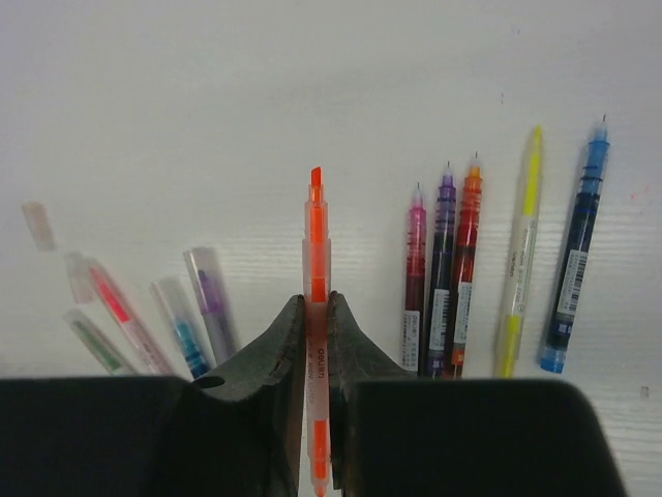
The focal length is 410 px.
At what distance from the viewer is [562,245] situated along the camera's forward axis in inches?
7.75

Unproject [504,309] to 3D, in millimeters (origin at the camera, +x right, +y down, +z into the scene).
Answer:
(84, 28, 199)

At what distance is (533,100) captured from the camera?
20.5cm

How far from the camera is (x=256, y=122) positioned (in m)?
0.24

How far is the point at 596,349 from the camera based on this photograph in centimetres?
19.1

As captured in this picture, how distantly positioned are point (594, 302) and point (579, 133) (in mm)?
83

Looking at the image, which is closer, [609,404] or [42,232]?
[609,404]

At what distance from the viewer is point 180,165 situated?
250mm

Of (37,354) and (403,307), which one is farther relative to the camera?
(37,354)

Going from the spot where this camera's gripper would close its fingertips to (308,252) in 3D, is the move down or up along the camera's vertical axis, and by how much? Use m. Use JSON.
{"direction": "up", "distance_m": 0.019}

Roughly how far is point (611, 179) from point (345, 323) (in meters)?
0.16

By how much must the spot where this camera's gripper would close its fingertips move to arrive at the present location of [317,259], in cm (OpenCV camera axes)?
(0.0, -1.6, -1.1)

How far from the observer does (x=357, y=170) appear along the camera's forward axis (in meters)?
0.22

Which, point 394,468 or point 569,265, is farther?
point 569,265

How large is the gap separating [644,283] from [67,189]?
336 millimetres

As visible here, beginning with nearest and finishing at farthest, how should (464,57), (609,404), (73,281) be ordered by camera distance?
(609,404)
(464,57)
(73,281)

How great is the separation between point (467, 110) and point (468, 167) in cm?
3.0

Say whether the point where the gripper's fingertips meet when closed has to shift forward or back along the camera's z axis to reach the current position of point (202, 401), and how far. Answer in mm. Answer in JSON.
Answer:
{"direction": "back", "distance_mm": 114}

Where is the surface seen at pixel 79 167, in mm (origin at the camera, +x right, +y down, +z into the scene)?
(-168, -55, 268)

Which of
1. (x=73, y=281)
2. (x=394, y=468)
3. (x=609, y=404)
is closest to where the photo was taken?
(x=394, y=468)

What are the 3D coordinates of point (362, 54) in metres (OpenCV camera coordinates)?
(0.017, -0.110, 0.227)

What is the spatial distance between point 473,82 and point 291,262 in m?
0.14

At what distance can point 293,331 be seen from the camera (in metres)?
0.10

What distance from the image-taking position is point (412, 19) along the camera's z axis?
0.22 m

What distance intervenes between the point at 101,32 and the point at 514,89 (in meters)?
0.26

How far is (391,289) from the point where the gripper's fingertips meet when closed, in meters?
0.07

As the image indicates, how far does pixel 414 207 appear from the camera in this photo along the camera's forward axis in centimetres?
21.5
